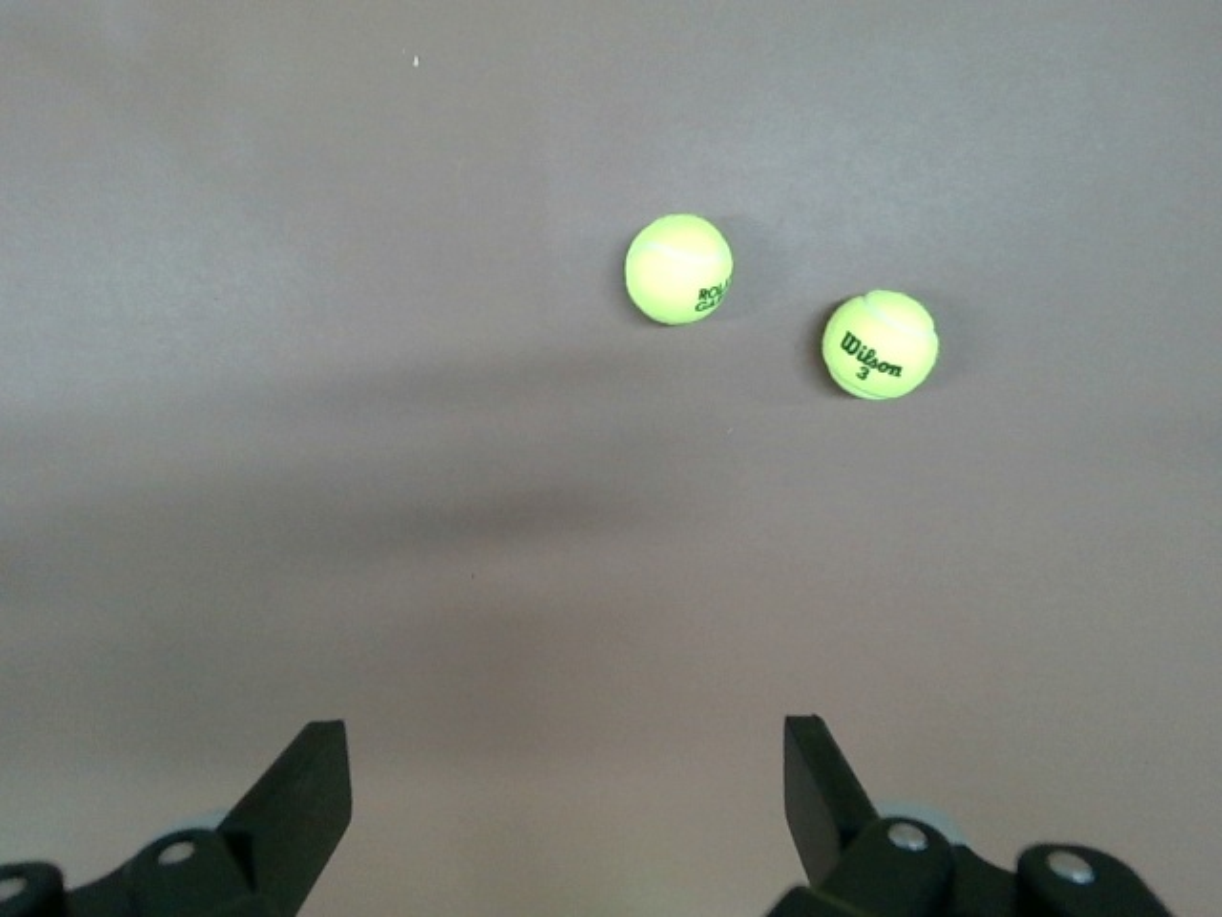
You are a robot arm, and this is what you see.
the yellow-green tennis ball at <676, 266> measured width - 6.5 centimeters.
